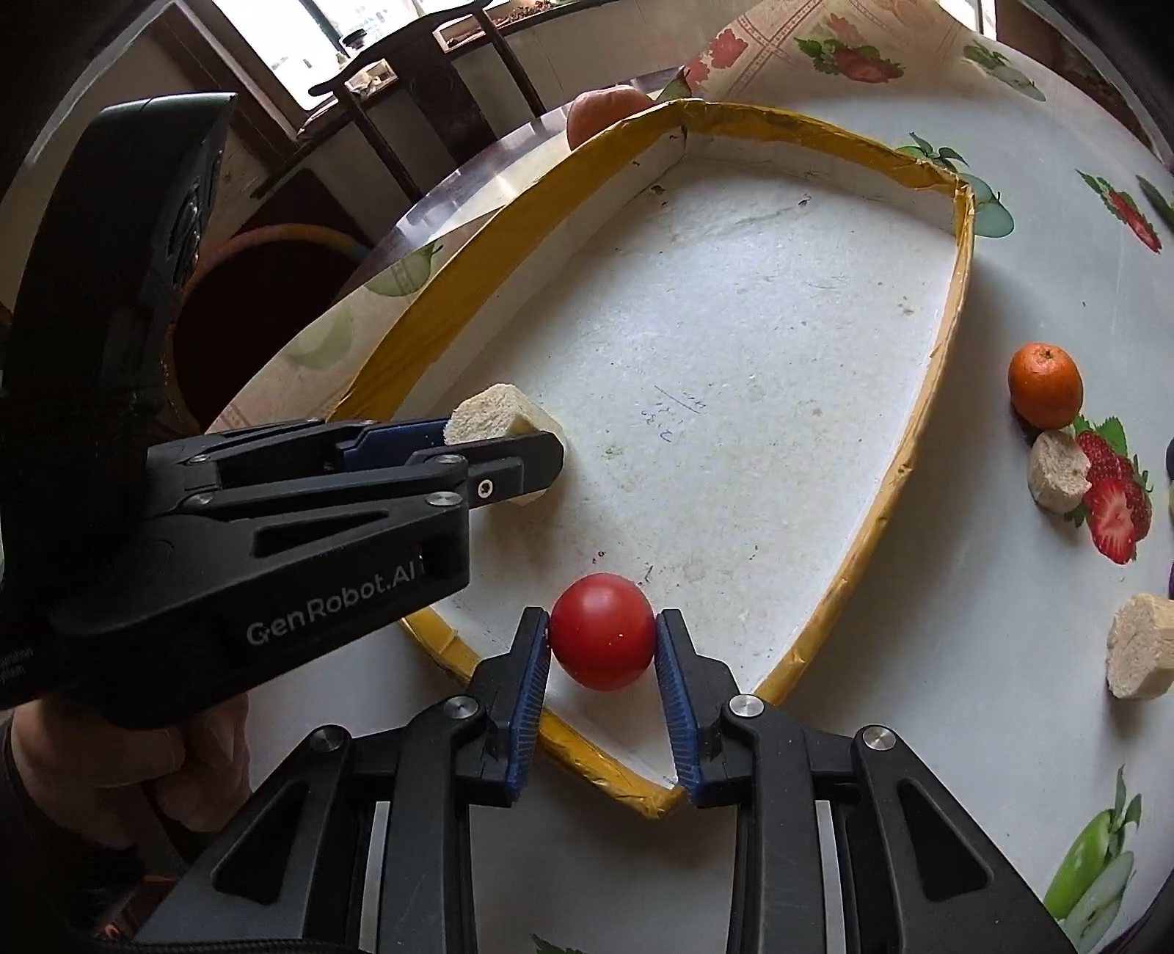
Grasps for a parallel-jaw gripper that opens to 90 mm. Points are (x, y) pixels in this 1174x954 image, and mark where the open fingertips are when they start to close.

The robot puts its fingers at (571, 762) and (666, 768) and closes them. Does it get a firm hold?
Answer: No

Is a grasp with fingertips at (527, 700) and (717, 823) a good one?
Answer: Yes

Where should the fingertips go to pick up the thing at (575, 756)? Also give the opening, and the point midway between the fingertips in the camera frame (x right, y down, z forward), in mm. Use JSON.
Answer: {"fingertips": [[596, 804], [639, 726]], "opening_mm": 29, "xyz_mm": [6, 77, 117]}

